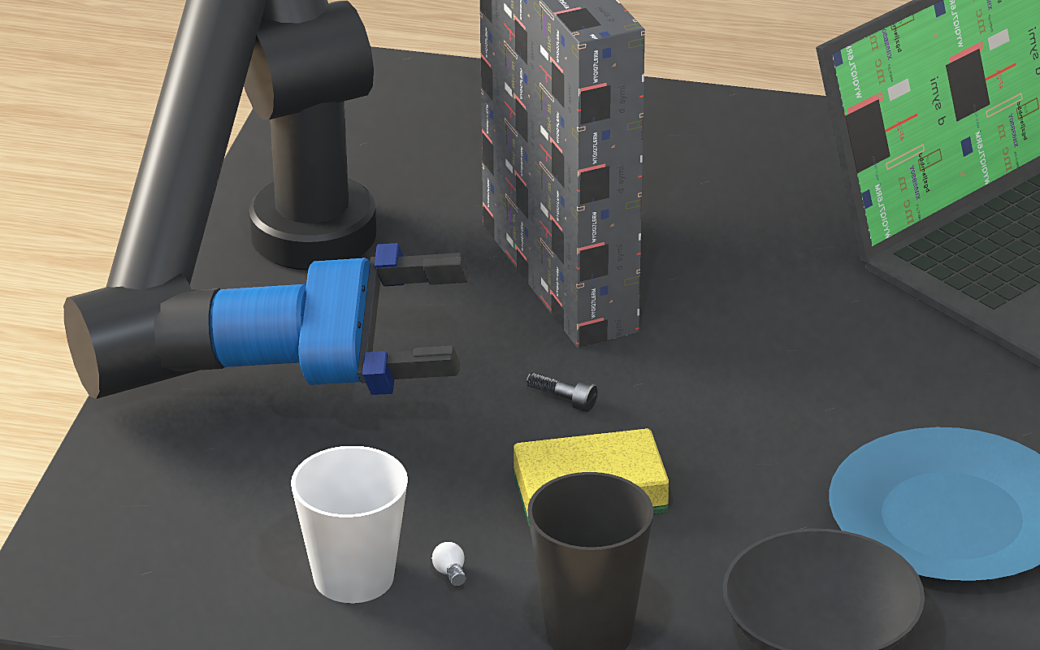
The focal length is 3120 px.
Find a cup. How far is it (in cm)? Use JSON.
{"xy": [351, 519], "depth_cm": 221.5}
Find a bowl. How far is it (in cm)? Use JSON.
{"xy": [822, 592], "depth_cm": 227.3}
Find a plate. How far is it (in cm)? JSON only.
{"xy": [945, 501], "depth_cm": 236.2}
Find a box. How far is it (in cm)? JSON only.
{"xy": [566, 155], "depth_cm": 245.5}
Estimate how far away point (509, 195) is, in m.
2.603
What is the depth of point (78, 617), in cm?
226.4
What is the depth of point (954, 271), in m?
2.603
